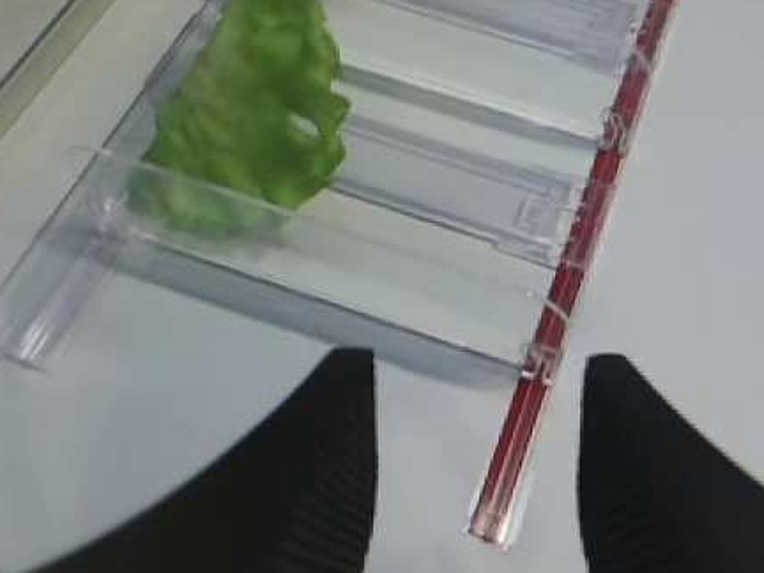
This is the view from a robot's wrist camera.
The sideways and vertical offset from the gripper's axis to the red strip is 1 cm right and 10 cm down.
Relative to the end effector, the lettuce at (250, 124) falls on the left.
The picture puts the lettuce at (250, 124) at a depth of 29 cm.
